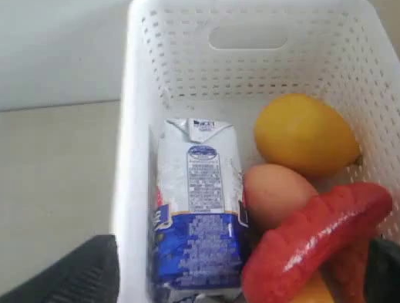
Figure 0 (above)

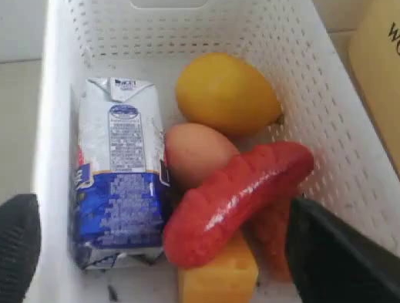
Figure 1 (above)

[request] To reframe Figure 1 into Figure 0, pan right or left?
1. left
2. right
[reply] 1
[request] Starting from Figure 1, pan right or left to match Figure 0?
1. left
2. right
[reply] 1
